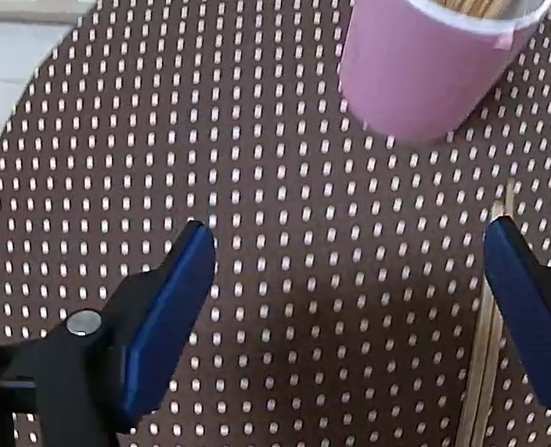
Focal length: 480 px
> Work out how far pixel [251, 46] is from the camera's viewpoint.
26.3 cm
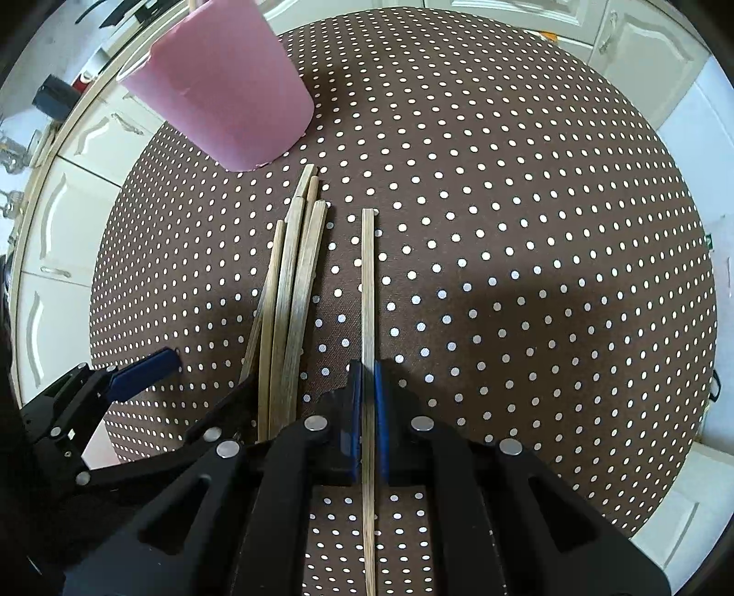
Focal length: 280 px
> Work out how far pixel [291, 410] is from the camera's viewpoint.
11.3 cm
